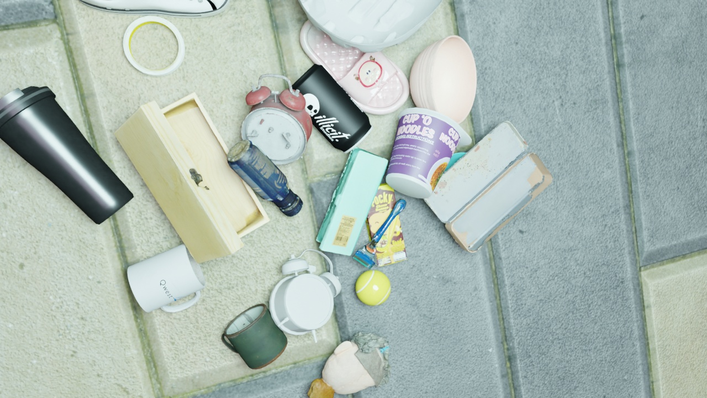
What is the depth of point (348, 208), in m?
0.84
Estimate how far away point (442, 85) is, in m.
0.86
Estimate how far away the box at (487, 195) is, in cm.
92.6
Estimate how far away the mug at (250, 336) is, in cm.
89.1
